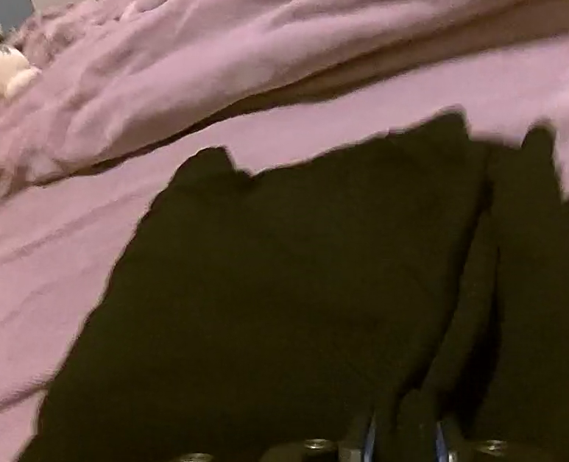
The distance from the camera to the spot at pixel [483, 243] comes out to 19.2 cm.
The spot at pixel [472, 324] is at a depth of 16.2 cm.
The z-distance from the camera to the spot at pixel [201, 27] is 66.5 cm.
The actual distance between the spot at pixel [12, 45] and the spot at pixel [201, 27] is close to 78.7 cm.
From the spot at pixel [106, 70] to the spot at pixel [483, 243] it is 63.0 cm.
